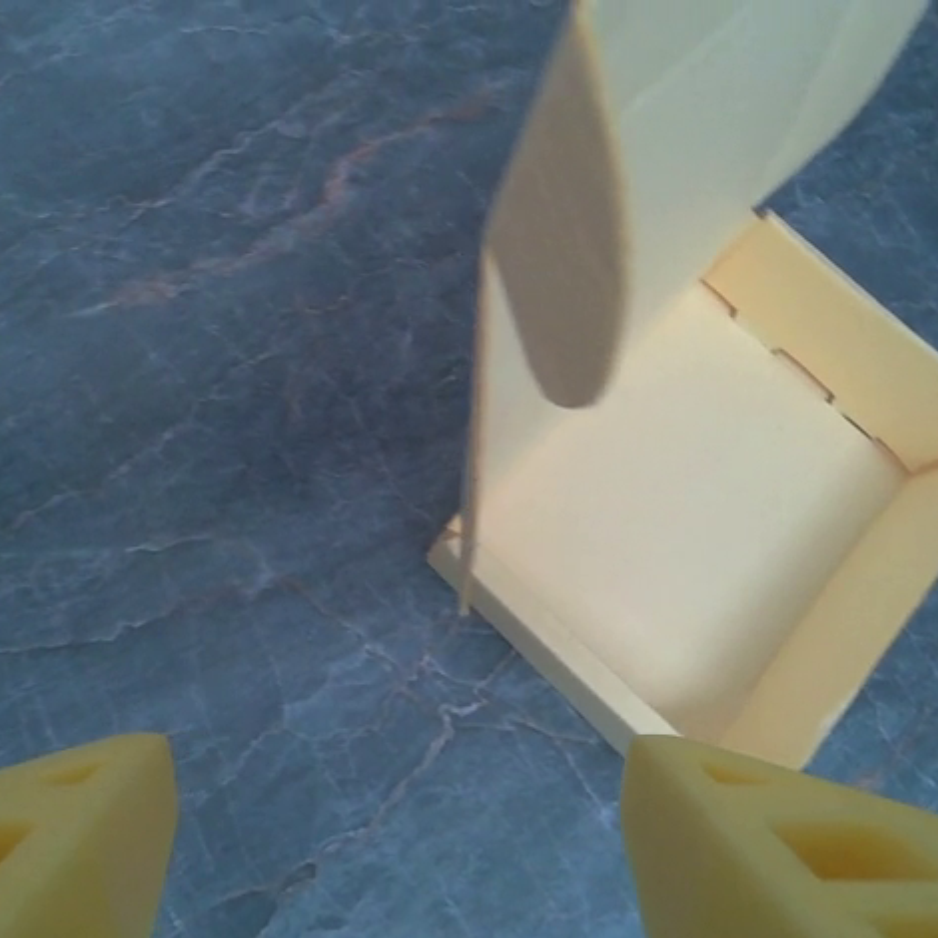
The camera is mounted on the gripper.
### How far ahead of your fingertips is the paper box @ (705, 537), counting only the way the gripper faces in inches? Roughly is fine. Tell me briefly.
Something like 6 inches.

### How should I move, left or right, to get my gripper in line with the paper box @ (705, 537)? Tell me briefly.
right

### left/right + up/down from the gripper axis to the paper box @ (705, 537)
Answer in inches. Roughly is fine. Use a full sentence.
The gripper should go 4 inches to the right and 2 inches down.

